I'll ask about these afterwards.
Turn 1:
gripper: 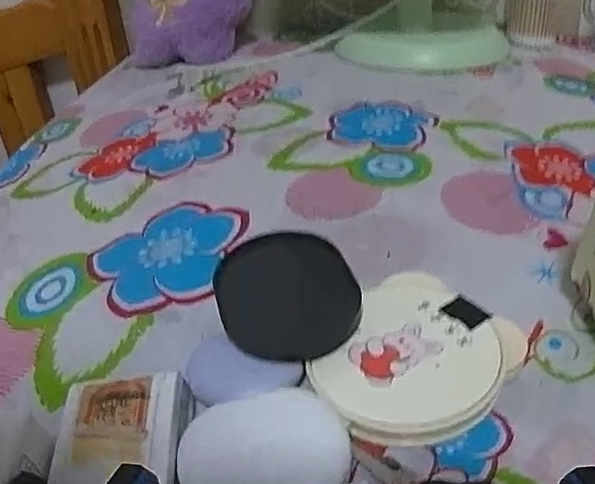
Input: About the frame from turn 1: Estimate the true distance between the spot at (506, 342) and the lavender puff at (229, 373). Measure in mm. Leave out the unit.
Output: 102
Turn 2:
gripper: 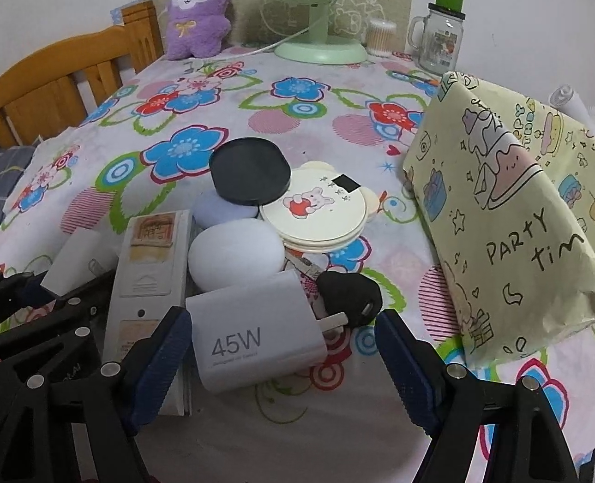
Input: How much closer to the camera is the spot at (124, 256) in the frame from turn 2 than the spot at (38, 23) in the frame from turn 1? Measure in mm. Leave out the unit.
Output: 476
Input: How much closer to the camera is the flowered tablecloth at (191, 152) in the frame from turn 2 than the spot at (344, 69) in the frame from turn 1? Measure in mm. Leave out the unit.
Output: 248
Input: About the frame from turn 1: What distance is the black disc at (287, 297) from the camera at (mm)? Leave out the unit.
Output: 215
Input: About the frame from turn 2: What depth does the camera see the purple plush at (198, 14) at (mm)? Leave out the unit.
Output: 375
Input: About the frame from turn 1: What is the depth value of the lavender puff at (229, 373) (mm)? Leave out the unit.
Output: 193
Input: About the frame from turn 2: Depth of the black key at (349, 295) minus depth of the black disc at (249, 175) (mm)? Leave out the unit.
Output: -43
